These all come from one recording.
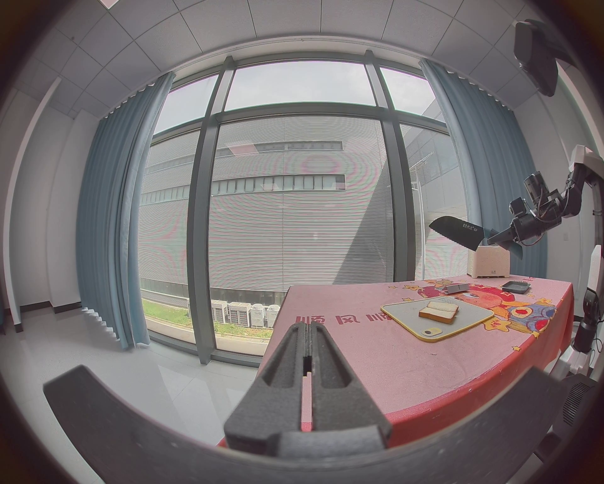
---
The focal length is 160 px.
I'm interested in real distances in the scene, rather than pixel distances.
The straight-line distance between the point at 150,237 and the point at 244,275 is 98.3cm.
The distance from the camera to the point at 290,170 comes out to 113.1cm.
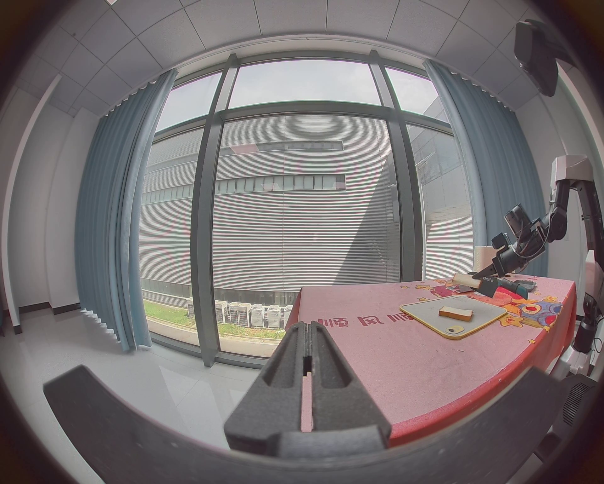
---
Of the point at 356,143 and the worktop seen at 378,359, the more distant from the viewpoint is the point at 356,143.
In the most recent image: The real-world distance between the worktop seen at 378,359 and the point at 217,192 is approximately 132.1cm.
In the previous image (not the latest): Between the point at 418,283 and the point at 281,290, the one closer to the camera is the point at 418,283.
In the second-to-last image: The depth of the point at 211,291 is 114.2cm.
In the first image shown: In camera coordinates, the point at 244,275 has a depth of 113.3cm.
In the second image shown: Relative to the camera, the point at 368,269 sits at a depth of 109.0cm.
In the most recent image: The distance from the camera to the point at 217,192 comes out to 113.5cm.
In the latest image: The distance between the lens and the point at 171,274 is 110.7cm.
